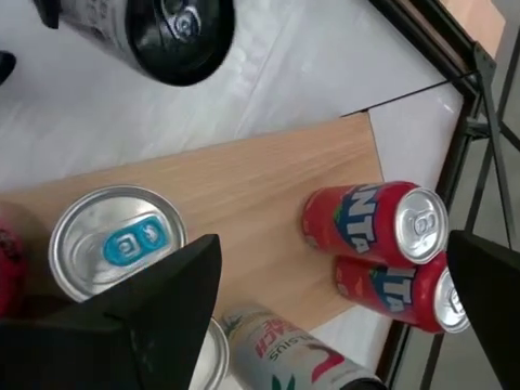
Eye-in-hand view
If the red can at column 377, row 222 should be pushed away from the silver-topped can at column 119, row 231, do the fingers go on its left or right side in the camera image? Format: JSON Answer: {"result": "left"}
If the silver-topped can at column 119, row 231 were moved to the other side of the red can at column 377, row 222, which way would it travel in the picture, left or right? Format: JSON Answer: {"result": "right"}
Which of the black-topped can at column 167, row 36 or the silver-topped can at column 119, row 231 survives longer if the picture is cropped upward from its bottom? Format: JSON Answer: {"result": "the black-topped can"}
